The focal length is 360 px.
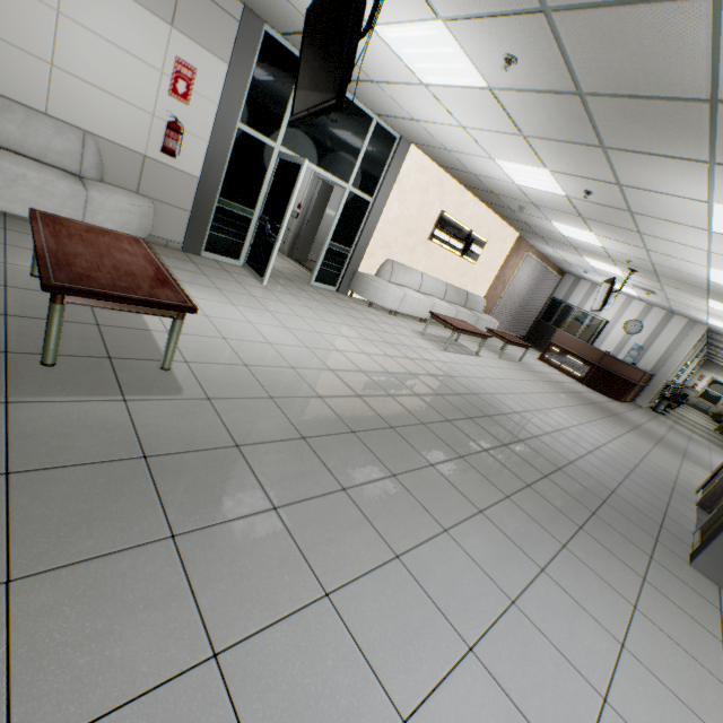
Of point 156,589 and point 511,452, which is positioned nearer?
point 156,589

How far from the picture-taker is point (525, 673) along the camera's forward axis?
1646mm

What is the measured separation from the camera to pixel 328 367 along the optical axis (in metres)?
3.92

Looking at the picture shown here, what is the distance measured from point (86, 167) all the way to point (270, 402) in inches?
157

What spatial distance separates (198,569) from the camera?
145 cm

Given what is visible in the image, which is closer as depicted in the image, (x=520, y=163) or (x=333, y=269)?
(x=520, y=163)

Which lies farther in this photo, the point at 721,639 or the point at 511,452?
the point at 511,452

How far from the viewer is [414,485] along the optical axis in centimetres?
261

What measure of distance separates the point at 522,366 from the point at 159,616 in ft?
32.4

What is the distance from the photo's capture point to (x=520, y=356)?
11.4m

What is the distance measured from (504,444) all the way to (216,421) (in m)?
3.13

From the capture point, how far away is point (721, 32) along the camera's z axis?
84.0 inches

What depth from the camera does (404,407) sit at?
151 inches

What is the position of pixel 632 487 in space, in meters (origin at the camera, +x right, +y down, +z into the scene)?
(3.44, 1.60, 4.60)

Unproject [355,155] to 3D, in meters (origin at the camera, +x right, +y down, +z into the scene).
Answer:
(-0.12, -3.82, 6.70)

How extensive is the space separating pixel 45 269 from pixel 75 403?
2.56ft

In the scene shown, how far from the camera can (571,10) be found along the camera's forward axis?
2.46 metres

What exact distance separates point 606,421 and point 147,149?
9.51 m

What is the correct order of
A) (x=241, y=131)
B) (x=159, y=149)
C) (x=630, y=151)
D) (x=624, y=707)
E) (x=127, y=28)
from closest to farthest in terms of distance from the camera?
(x=624, y=707) < (x=630, y=151) < (x=127, y=28) < (x=159, y=149) < (x=241, y=131)

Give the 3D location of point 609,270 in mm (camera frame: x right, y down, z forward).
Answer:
(7170, -2630, 10453)

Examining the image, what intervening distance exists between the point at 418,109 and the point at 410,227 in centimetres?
316

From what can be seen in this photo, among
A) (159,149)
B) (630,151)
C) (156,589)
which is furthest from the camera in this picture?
(159,149)

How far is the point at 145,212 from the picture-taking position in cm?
461
